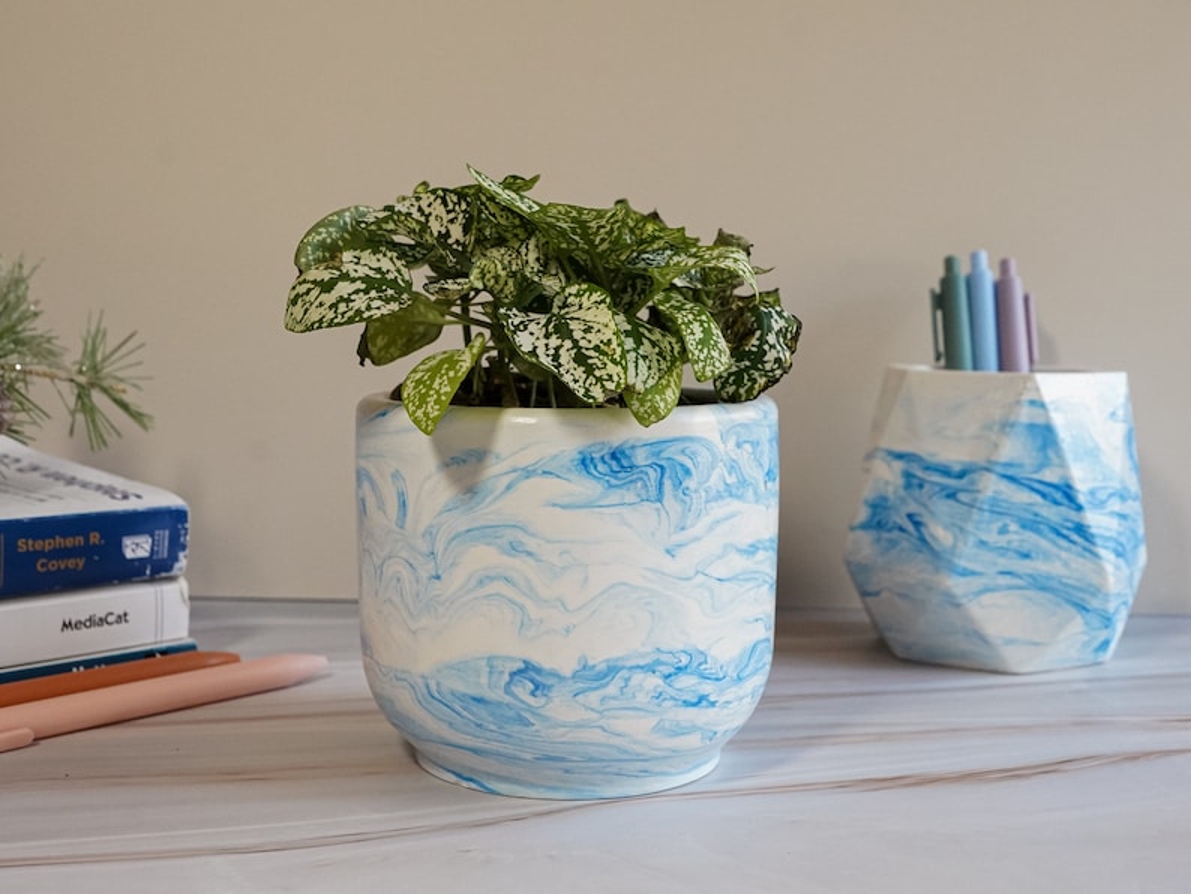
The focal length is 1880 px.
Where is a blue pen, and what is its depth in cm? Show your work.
Location: (983, 314)
Edges: (978, 251), (986, 371)
Apparent span = √((986 − 978)² + (371 − 251)²) = 120 px
Real span ≈ 4.5 cm
Distance = focal length × real span ÷ apparent span = 1880 × 4.5 ÷ 120 = 70.5 cm
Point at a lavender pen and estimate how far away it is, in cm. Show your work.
Location: (1013, 320)
Edges: (1007, 258), (1019, 371)
Apparent span = √((1019 − 1007)² + (371 − 258)²) = 114 px
Real span ≈ 4.2 cm
Distance = focal length × real span ÷ apparent span = 1880 × 4.2 ÷ 114 = 69.3 cm
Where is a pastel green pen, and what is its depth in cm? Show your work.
Location: (951, 317)
Edges: (948, 255), (954, 368)
Apparent span = √((954 − 948)² + (368 − 255)²) = 113 px
Real span ≈ 4.2 cm
Distance = focal length × real span ÷ apparent span = 1880 × 4.2 ÷ 113 = 69.9 cm
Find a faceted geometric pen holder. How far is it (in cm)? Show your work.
Location: (1001, 519)
Edges: (986, 669), (1013, 375)
Apparent span = √((1013 − 986)² + (669 − 375)²) = 295 px
Real span ≈ 10.8 cm
Distance = focal length × real span ÷ apparent span = 1880 × 10.8 ÷ 295 = 68.8 cm
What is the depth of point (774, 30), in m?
0.77
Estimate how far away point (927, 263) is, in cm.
76.8
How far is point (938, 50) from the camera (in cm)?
75.9
